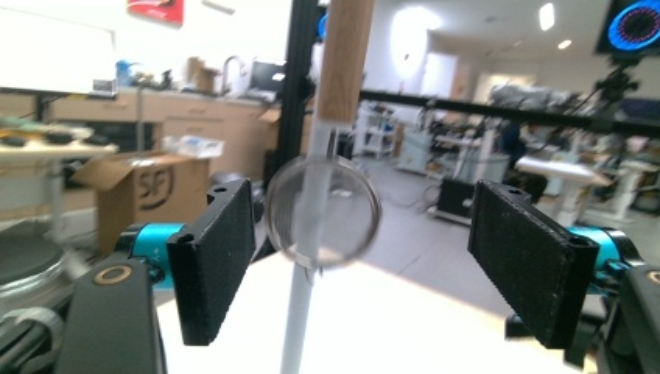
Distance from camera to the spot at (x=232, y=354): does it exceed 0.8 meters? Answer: nope
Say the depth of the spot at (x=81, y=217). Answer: 2.25 meters
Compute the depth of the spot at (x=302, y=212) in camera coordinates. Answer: 0.20 meters
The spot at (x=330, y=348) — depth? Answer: 0.44 meters
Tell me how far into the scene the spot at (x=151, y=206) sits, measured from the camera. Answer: 1.69 meters
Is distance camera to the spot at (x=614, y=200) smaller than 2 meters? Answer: nope
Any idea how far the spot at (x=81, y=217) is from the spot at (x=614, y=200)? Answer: 5.53 meters
